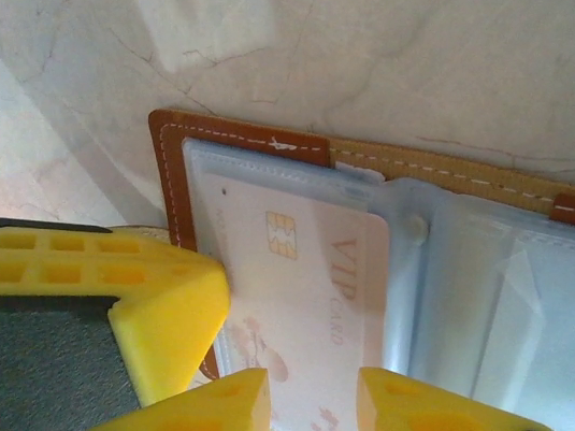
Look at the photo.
1. In gripper-forward terms, how far away is the open card holder at (241, 134) from the tips in meters? Number only.
0.034
2. Calculate the gripper-frame translation, excluding approach, that aligns the gripper with the open card holder at (241, 134). I need it in meters. Number only. Use signs: + is right and down.
(-0.017, -0.048)
3. Check the distance from my fingertips to the pale credit card at (311, 283). I need it in meters. Number only.
0.024
